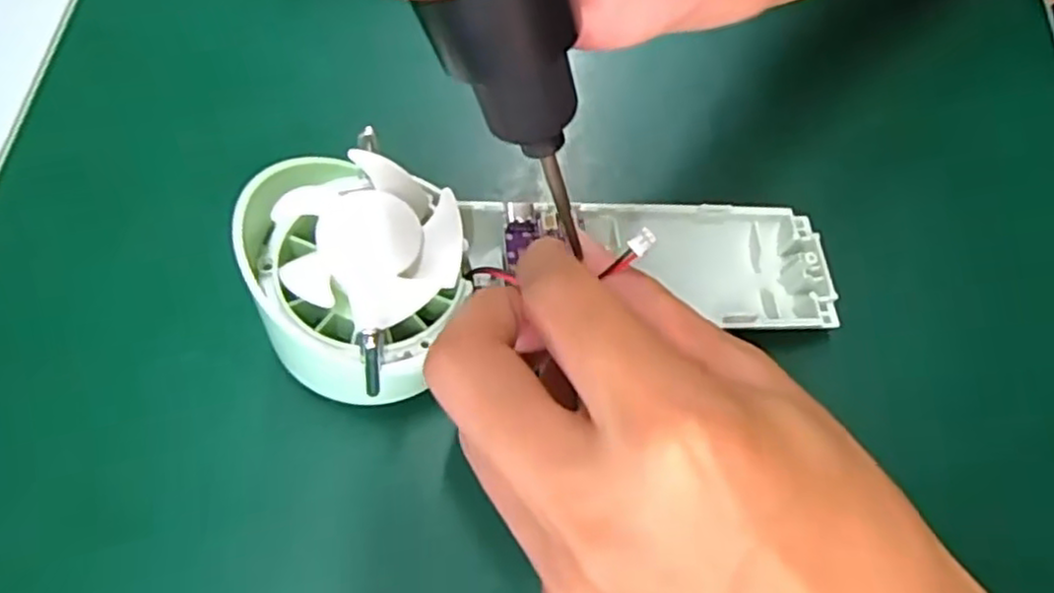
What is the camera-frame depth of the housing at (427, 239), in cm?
21.1
